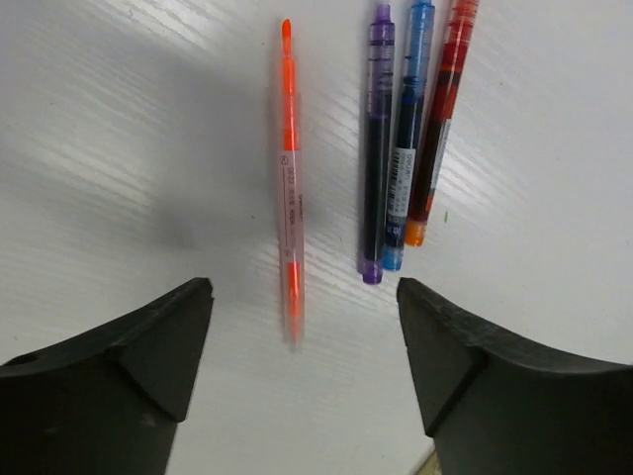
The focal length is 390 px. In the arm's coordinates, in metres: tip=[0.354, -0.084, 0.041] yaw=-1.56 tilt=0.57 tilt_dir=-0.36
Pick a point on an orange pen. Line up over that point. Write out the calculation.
Orange pen: at (289, 163)
Going straight down, the gripper lands at: (292, 256)
Gap right in the picture ≈ -0.001 m
Gap up in the picture ≈ 0.042 m
Picture right, in the arm's axes = (cos(yaw), sin(yaw)) = (cos(-1.56), sin(-1.56)) = (0.011, -1.000)
Picture up, in the arm's axes = (-sin(yaw), cos(yaw)) = (1.000, 0.011)
Move = gap right × picture right + gap up × picture up = -0.001 × (0.011, -1.000) + 0.042 × (1.000, 0.011) = (0.042, 0.001) m
New position = tip + move = (0.354, -0.084) + (0.042, 0.001) = (0.396, -0.083) m
Length of the move = √(0.042² + 0.001²) = 0.042 m
Lined up to begin with (within 0.02 m)? 0.042 ≥ 0.02, so no
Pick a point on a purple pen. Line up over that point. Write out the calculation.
Purple pen: at (381, 30)
Going straight down, the gripper lands at: (292, 256)
Gap right in the picture ≈ 0.033 m
Gap up in the picture ≈ 0.091 m
Picture right, in the arm's axes = (cos(yaw), sin(yaw)) = (cos(-1.56), sin(-1.56)) = (0.011, -1.000)
Picture up, in the arm's axes = (-sin(yaw), cos(yaw)) = (1.000, 0.011)
Move = gap right × picture right + gap up × picture up = 0.033 × (0.011, -1.000) + 0.091 × (1.000, 0.011) = (0.091, -0.032) m
New position = tip + move = (0.354, -0.084) + (0.091, -0.032) = (0.445, -0.116) m
Length of the move = √(0.091² + (-0.032)²) = 0.096 m
Lined up to begin with (within 0.02 m)? 0.096 ≥ 0.02, so no
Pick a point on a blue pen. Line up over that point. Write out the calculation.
Blue pen: at (420, 27)
Going straight down, the gripper lands at: (292, 256)
Gap right in the picture ≈ 0.049 m
Gap up in the picture ≈ 0.092 m
Picture right, in the arm's axes = (cos(yaw), sin(yaw)) = (cos(-1.56), sin(-1.56)) = (0.011, -1.000)
Picture up, in the arm's axes = (-sin(yaw), cos(yaw)) = (1.000, 0.011)
Move = gap right × picture right + gap up × picture up = 0.049 × (0.011, -1.000) + 0.092 × (1.000, 0.011) = (0.093, -0.048) m
New position = tip + move = (0.354, -0.084) + (0.093, -0.048) = (0.447, -0.132) m
Length of the move = √(0.093² + (-0.048)²) = 0.105 m
Lined up to begin with (within 0.02 m)? 0.105 ≥ 0.02, so no
